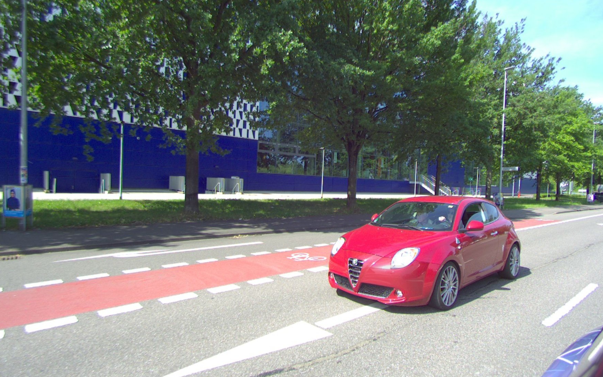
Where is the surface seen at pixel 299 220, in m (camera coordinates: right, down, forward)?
(-0.07, 1.37, 14.92)

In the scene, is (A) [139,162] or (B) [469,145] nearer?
(A) [139,162]

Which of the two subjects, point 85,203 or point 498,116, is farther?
point 498,116

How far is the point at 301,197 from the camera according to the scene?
89.5ft

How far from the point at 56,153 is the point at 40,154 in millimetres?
847

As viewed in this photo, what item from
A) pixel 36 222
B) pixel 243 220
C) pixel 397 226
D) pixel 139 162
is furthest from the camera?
pixel 139 162

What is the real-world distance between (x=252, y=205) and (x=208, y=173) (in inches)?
429

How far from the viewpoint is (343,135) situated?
1905 cm

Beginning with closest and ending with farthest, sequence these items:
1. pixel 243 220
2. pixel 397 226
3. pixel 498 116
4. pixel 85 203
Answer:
pixel 397 226 < pixel 243 220 < pixel 85 203 < pixel 498 116

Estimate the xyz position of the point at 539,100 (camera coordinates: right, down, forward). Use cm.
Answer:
(1988, -704, 2881)

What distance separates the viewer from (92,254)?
7.53 meters

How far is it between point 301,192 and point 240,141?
27.0 ft

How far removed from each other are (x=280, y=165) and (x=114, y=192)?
29278 millimetres

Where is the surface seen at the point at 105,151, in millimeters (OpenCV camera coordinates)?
(-14003, -2502, 24055)

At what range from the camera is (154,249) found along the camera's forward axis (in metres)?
8.16

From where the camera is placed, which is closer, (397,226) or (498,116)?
(397,226)

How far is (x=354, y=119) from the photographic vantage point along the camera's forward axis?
18178 millimetres

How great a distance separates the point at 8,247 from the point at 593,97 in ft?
194

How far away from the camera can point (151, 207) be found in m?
16.4

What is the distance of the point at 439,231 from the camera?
4.70 meters

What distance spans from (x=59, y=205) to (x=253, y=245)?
1086cm

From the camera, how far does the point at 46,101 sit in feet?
39.4

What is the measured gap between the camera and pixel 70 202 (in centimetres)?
1557
